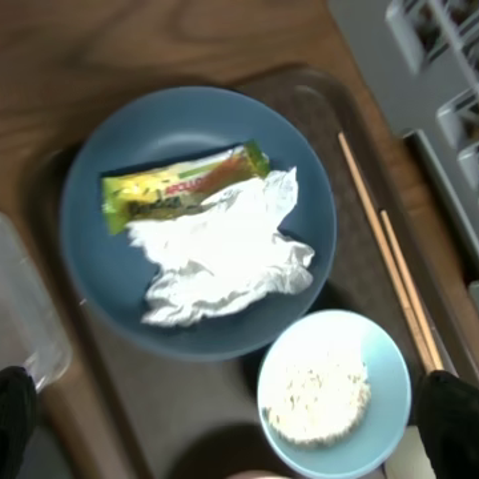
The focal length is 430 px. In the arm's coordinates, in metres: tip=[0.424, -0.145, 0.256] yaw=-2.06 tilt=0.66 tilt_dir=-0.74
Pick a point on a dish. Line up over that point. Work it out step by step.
Dish: at (188, 121)
Spot straight below the gripper: (165, 343)
Error right in the image ≈ 0.014 m
Error up in the image ≈ 0.174 m
Image right, in the arm's axes = (cos(yaw), sin(yaw)) = (cos(-2.06), sin(-2.06)) = (-0.470, -0.883)
Image up, in the arm's axes = (-sin(yaw), cos(yaw)) = (0.883, -0.470)
Move = error right × image right + error up × image up = 0.014 × (-0.470, -0.883) + 0.174 × (0.883, -0.470) = (0.147, -0.094) m
Target = tip + move = (0.424, -0.145) + (0.147, -0.094) = (0.571, -0.239) m
Distance to move = √(0.147² + (-0.094)²) = 0.174 m
Lined up before moving (within 0.02 m)? 0.174 ≥ 0.02, so no
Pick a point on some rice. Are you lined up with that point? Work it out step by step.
Rice: at (318, 398)
Spot straight below the gripper: (165, 343)
Error right in the image ≈ 0.125 m
Error up in the image ≈ -0.045 m
Image right, in the arm's axes = (cos(yaw), sin(yaw)) = (cos(-2.06), sin(-2.06)) = (-0.470, -0.883)
Image up, in the arm's axes = (-sin(yaw), cos(yaw)) = (0.883, -0.470)
Move = error right × image right + error up × image up = 0.125 × (-0.470, -0.883) + (-0.045) × (0.883, -0.470) = (-0.098, -0.089) m
Target = tip + move = (0.424, -0.145) + (-0.098, -0.089) = (0.326, -0.234) m
Distance to move = √((-0.098)² + (-0.089)²) = 0.132 m
Lined up (within 0.02 m)? 0.132 ≥ 0.02, so no
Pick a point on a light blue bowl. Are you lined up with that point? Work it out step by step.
Light blue bowl: at (330, 327)
Spot straight below the gripper: (165, 343)
Error right in the image ≈ 0.129 m
Error up in the image ≈ 0.012 m
Image right, in the arm's axes = (cos(yaw), sin(yaw)) = (cos(-2.06), sin(-2.06)) = (-0.470, -0.883)
Image up, in the arm's axes = (-sin(yaw), cos(yaw)) = (0.883, -0.470)
Move = error right × image right + error up × image up = 0.129 × (-0.470, -0.883) + 0.012 × (0.883, -0.470) = (-0.050, -0.120) m
Target = tip + move = (0.424, -0.145) + (-0.050, -0.120) = (0.374, -0.265) m
Distance to move = √((-0.050)² + (-0.120)²) = 0.130 m
Lined up (within 0.02 m)? 0.130 ≥ 0.02, so no
